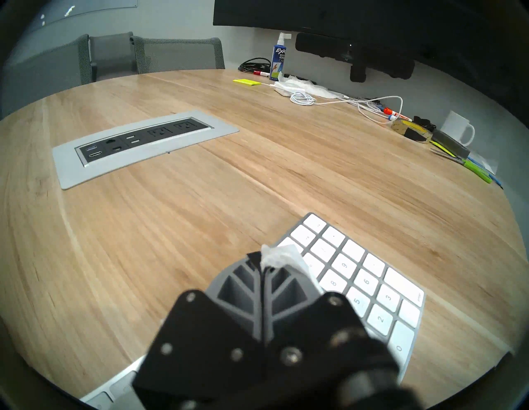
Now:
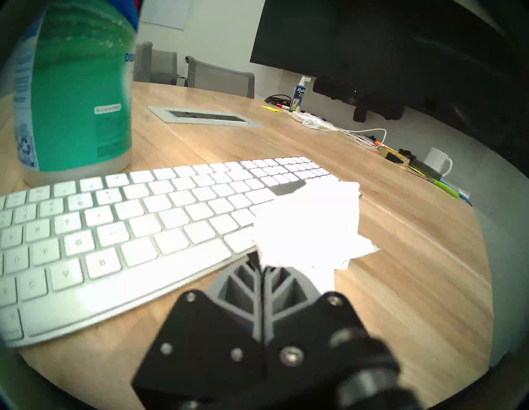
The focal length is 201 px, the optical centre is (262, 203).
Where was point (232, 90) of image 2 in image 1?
[196, 64]
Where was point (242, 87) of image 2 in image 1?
[207, 57]
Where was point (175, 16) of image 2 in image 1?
out of view
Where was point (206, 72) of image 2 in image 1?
[157, 49]
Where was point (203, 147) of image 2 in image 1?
[112, 264]
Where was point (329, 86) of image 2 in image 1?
[315, 40]
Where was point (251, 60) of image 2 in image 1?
[215, 23]
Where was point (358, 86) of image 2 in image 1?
[352, 39]
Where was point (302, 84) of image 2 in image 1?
[281, 42]
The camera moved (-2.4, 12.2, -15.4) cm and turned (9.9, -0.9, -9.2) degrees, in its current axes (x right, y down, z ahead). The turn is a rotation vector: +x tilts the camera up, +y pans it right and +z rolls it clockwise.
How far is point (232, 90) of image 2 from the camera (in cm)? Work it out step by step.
Match in image 1: (196, 64)
Lens distortion: too large to triangulate
Estimated depth ~ 112.0 cm
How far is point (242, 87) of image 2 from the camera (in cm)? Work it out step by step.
Match in image 1: (207, 57)
Lens distortion: too large to triangulate
Estimated depth ~ 115.7 cm
